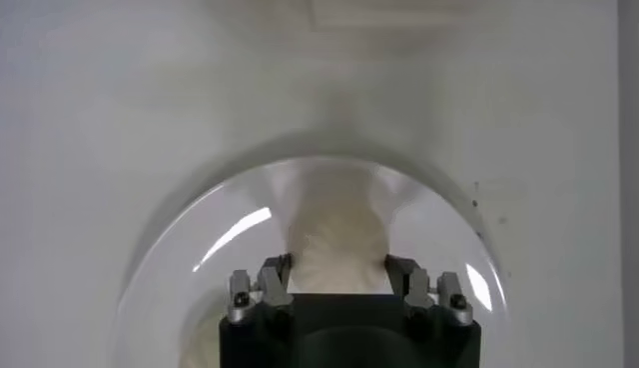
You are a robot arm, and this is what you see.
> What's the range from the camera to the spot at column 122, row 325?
~0.243m
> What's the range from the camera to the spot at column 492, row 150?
~0.300m
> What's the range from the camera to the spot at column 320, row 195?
~0.270m
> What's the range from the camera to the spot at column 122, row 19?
~0.259m
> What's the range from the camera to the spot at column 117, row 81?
~0.258m
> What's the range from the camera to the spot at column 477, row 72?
~0.299m
